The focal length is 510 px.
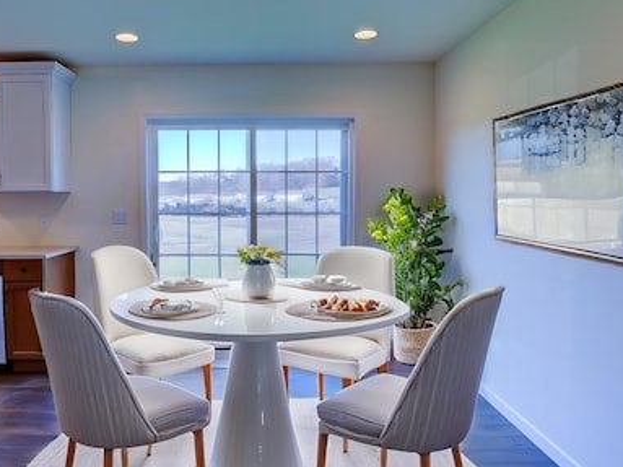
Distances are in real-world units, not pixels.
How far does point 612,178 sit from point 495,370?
1501 millimetres

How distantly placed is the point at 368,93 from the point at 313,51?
2.11 feet

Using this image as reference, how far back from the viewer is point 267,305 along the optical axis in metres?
2.20

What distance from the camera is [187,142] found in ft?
13.2

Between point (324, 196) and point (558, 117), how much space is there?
202cm

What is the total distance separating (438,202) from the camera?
153 inches

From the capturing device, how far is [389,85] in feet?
13.3

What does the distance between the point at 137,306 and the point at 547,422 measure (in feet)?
6.63

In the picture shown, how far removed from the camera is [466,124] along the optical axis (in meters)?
3.50

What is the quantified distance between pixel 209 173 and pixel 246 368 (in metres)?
2.25

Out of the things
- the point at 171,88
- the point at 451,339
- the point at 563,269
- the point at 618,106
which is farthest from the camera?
the point at 171,88

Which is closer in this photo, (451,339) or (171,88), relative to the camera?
(451,339)

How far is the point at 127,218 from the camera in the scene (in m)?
3.90

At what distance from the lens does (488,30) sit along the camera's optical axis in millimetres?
3132

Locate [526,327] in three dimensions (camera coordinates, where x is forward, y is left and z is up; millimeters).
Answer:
(2827, -1095, -484)

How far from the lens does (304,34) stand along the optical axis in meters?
3.22

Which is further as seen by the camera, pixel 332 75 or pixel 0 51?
pixel 332 75

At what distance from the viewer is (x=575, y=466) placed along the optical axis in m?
2.40

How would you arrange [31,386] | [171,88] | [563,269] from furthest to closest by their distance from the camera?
[171,88] > [31,386] > [563,269]

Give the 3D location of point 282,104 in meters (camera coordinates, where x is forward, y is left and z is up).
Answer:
(3.97, 0.24, 1.01)

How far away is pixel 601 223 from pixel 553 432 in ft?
3.44

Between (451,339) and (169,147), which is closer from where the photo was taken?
(451,339)

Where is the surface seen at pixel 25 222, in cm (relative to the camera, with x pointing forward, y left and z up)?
(382, 229, 9)
